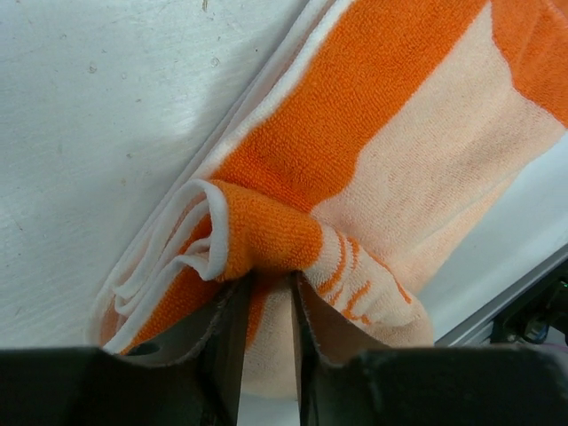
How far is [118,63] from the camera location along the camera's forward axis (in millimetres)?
114

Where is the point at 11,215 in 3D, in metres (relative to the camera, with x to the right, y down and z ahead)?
(-0.095, 0.000, 0.116)

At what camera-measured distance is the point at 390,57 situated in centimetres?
13.9

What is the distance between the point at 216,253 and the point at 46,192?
0.064 m

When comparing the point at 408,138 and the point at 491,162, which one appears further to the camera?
the point at 491,162

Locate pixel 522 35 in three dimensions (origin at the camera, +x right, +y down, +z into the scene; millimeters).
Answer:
(114, -88, 167)

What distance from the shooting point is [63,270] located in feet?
0.434

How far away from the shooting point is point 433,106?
0.160 m

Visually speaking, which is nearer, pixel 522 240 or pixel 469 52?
pixel 469 52

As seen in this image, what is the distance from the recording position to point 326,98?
0.133 metres

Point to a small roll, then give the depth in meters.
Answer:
[266, 234], 0.121 meters

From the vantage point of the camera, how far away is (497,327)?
0.386 m

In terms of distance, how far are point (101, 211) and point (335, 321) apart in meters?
0.097

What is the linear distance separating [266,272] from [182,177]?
5.1cm

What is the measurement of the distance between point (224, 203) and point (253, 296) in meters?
0.049

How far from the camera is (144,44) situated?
115mm

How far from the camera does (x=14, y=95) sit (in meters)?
0.104

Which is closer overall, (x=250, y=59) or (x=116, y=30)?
(x=116, y=30)
